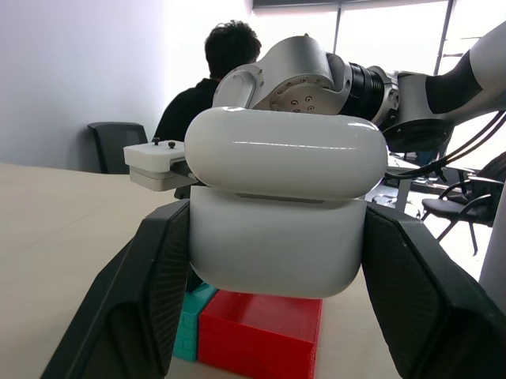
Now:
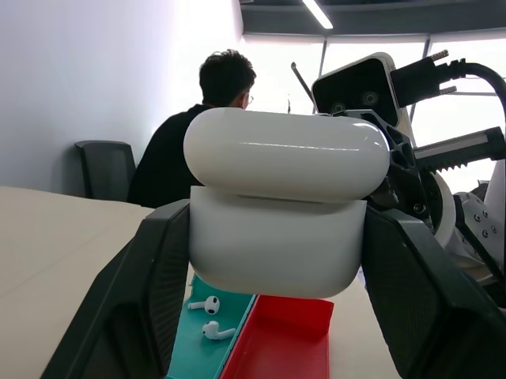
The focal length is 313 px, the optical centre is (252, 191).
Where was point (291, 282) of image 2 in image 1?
moved
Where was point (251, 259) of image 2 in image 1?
moved
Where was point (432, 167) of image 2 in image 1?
moved
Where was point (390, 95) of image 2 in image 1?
moved
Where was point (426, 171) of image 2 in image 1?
moved
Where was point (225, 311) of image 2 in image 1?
hidden
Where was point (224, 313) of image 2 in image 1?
hidden
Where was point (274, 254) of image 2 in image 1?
moved
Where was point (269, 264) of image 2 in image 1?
moved
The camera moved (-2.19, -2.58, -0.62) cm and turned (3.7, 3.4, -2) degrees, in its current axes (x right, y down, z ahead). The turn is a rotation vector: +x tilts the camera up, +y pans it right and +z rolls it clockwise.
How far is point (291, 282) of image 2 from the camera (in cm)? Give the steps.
Match in image 1: it moved, so can't triangulate
Estimated depth ~ 8.6 cm
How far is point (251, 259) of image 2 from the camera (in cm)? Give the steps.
Match in image 1: it moved, so can't triangulate
Estimated depth ~ 8.7 cm
